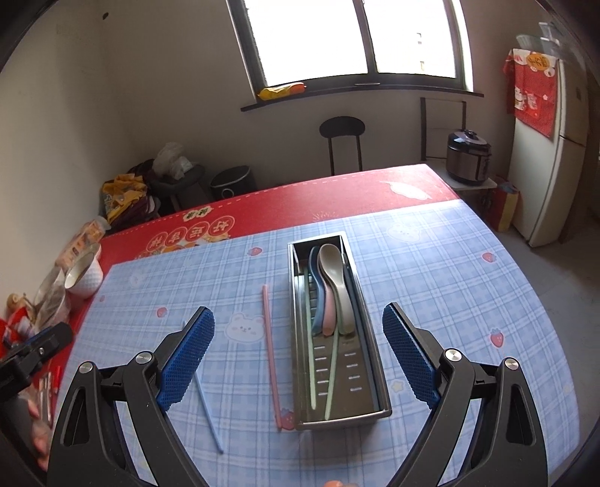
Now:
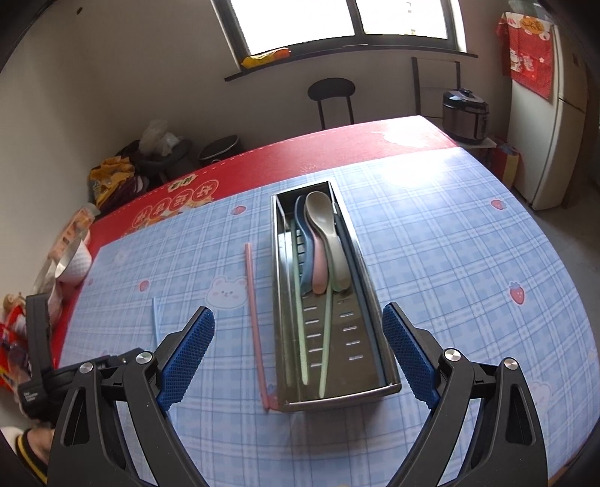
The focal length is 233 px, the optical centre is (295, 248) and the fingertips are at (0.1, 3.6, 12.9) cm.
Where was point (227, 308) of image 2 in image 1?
[246, 342]
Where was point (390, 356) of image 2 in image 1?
[384, 387]
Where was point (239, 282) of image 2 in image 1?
[257, 320]
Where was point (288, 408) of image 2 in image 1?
[301, 427]
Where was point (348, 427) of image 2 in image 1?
[347, 444]
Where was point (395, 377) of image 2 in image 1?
[387, 404]
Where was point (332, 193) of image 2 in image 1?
[342, 246]
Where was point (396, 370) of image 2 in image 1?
[388, 400]
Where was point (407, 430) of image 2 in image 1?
[395, 447]
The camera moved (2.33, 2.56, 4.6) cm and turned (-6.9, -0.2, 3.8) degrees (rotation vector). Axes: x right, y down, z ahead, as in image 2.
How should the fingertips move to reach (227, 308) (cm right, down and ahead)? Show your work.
Match in image 1: (246, 342)
Lens distortion: small
Without the rotation = (246, 342) rotated by (6.9, 0.2, -3.8) degrees = (254, 314)
Disparity in x = 254 - 227 = 27 px
Pixels from centre = 254 - 295 = -41 px
Depth = (focal length * move right - pixels from centre * move ahead) / disparity = (233 * 2.33 - (-41) * 4.6) / 27 = (542.89 - (-188.6)) / 27 = 731.49 / 27 = 27.1 cm
Right of the camera ~ -8.4 cm
Down from the camera ~ 7.4 cm
Offset = (right, down, depth) - fingertips = (-8.4, 7.4, 27.1) - (0.1, 3.6, 12.9) = (-8.5, 3.8, 14.2) cm
Between the fingers? no
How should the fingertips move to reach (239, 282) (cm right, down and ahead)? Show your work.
Match in image 1: (257, 320)
Lens distortion: small
Without the rotation = (257, 320) rotated by (6.9, 0.2, -3.8) degrees = (263, 292)
Disparity in x = 263 - 239 = 24 px
Pixels from centre = 263 - 295 = -32 px
Depth = (focal length * move right - pixels from centre * move ahead) / disparity = (233 * 2.33 - (-32) * 4.6) / 24 = (542.89 - (-147.2)) / 24 = 690.09 / 24 = 28.8 cm
Right of the camera ~ -7.1 cm
Down from the camera ~ 4.3 cm
Offset = (right, down, depth) - fingertips = (-7.1, 4.3, 28.8) - (0.1, 3.6, 12.9) = (-7.2, 0.7, 15.9) cm
Between the fingers? no
